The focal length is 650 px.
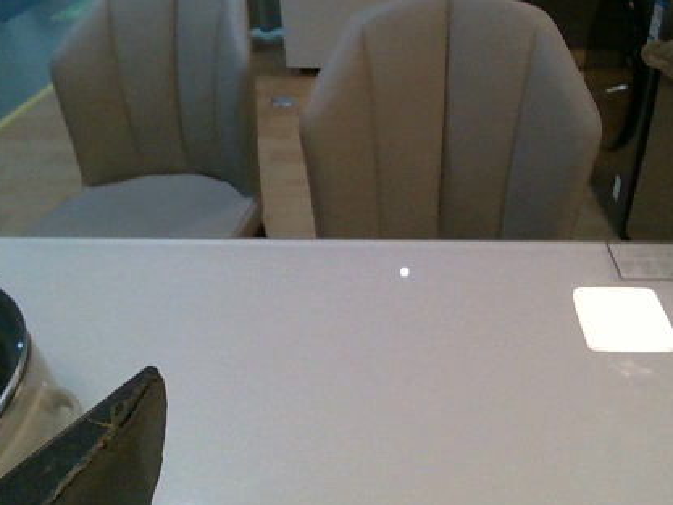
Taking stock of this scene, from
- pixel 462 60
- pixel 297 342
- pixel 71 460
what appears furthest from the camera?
pixel 462 60

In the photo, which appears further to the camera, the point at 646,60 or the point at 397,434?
the point at 646,60

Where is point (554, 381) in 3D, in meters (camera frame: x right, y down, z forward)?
(0.203, 0.120, 0.586)

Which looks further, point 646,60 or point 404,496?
point 646,60

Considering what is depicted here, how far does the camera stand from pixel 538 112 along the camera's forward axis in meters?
1.020

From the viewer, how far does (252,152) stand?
56.71 inches

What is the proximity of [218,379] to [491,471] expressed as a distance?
0.859 ft

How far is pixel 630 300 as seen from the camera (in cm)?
67.8

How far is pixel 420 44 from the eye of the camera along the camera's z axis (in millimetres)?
1029

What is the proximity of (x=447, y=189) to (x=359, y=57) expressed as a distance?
0.280 metres

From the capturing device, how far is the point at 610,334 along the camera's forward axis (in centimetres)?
63.6

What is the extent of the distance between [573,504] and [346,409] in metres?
0.203

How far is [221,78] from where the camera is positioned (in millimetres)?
1350

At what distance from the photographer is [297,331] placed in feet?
2.188

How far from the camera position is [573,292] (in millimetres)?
695

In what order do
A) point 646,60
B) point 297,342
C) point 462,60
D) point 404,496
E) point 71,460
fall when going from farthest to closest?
point 646,60, point 462,60, point 297,342, point 404,496, point 71,460

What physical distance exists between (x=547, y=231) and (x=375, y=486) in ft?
2.273

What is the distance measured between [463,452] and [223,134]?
106.9cm

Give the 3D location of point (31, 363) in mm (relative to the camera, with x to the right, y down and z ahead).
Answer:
(-192, 70, 415)

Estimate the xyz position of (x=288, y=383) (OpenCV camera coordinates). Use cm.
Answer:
(-4.4, 12.2, 60.4)

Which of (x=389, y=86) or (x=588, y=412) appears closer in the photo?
(x=588, y=412)

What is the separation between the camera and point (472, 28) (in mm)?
1018

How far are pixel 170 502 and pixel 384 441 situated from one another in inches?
6.89
